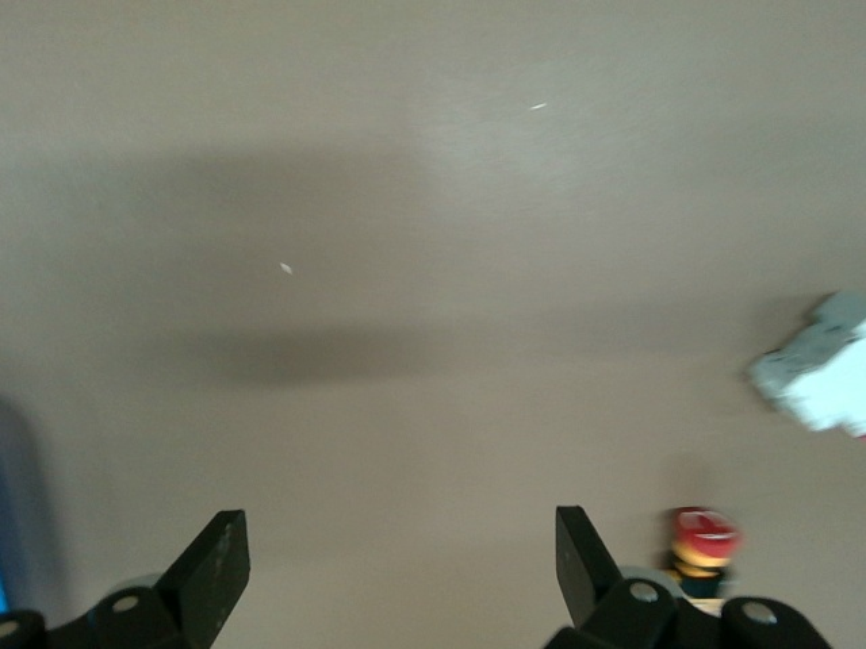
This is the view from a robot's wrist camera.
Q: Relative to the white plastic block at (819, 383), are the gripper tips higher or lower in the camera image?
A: lower
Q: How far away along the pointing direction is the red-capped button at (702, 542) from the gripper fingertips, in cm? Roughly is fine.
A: 17
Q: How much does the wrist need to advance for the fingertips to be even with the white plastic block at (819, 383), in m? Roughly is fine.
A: 0.14
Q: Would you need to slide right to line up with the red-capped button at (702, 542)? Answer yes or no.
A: yes
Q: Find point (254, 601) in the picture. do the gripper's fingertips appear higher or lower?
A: higher
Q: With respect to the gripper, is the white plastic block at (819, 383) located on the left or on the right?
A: right
